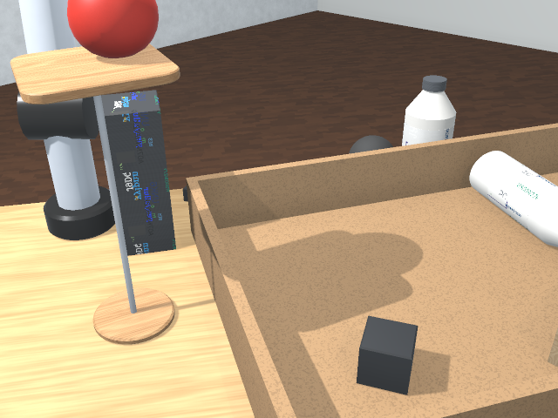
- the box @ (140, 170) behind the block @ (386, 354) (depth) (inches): 6
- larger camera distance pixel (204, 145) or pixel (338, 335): pixel (204, 145)
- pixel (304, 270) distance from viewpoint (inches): 26
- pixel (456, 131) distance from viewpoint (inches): 105
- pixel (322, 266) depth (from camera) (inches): 26
